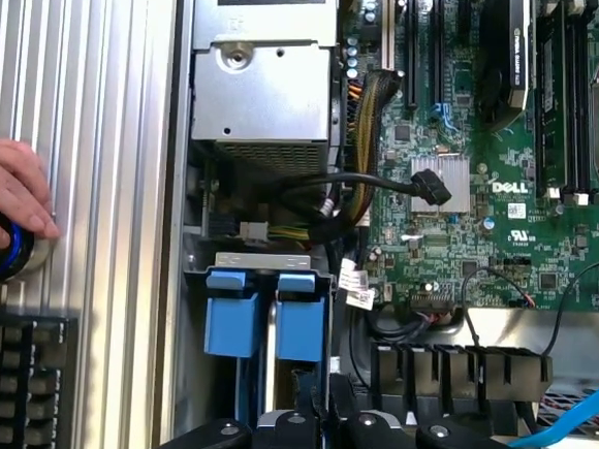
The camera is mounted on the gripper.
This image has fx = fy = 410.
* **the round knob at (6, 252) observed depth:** 32.9 centimeters
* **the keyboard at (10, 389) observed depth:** 31.3 centimeters
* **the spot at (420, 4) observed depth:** 33.8 centimeters
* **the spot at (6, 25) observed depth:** 38.9 centimeters
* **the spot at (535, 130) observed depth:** 32.5 centimeters
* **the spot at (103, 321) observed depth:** 35.4 centimeters
